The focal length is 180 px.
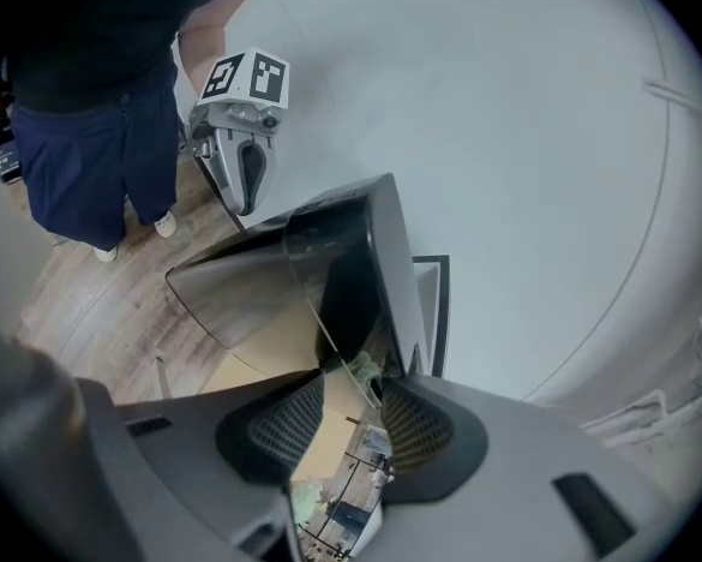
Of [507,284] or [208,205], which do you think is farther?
[208,205]

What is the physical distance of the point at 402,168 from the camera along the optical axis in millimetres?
554

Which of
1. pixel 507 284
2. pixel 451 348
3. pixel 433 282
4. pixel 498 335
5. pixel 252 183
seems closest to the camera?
pixel 252 183

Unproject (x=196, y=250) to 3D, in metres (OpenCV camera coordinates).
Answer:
(-0.926, -0.184, 0.883)

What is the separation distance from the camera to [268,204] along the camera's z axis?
0.89 meters

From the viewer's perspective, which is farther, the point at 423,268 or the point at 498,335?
the point at 498,335

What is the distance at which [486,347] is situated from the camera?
1.02 meters

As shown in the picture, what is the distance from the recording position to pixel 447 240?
0.67 metres

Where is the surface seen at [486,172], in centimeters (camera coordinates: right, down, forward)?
(43.3, -34.7, 44.9)

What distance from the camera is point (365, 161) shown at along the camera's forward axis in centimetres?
58.2

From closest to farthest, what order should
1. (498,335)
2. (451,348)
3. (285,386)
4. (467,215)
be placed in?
(285,386) < (467,215) < (498,335) < (451,348)

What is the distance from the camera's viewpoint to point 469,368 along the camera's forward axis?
1.26 meters

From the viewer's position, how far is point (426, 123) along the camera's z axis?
0.42 meters

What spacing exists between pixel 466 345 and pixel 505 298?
0.50 meters

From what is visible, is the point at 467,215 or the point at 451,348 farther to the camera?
the point at 451,348

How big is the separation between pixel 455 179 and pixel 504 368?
1.46m

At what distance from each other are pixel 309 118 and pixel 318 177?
0.764 feet

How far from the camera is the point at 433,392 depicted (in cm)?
7.1

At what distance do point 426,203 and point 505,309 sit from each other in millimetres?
689

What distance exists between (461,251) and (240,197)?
764 mm

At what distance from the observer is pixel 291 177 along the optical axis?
2.392ft

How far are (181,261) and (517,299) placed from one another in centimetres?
179.9

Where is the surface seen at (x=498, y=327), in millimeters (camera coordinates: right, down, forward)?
(849, 265, 859)
